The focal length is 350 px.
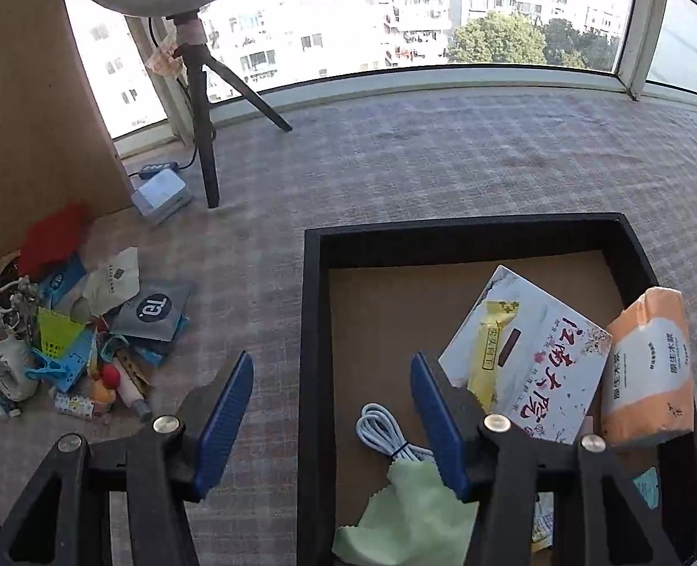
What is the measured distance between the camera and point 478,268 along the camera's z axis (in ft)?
1.01

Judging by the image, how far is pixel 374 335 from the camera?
0.934 feet

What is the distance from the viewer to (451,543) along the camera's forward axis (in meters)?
0.17

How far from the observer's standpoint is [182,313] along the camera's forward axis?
30.1 cm

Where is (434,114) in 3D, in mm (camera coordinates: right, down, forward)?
(126, -237, 447)

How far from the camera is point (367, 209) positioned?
1.182 ft

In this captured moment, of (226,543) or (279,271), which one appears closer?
(226,543)

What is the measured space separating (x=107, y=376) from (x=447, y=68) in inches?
24.73

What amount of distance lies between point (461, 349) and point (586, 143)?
0.41 metres

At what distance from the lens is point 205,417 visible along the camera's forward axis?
0.08m

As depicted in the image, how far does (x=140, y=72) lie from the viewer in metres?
0.39

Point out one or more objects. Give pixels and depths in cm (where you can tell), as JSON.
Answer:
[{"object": "tripod", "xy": [199, 114], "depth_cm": 32.5}, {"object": "white cable", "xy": [381, 427]}, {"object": "white printed box", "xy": [546, 359], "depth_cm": 22.0}, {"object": "black container", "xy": [466, 228], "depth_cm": 28.1}, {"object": "orange tissue pack", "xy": [654, 370]}, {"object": "green cloth", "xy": [404, 523], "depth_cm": 18.0}]

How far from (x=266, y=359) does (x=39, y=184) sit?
16.49 inches

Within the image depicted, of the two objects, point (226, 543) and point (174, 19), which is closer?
point (226, 543)

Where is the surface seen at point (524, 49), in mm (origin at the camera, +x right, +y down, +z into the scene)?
(325, -412, 467)

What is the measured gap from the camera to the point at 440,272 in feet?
1.02

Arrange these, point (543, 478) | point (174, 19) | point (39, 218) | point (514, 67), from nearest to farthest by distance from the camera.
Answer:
1. point (543, 478)
2. point (174, 19)
3. point (39, 218)
4. point (514, 67)

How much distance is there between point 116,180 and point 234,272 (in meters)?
0.23
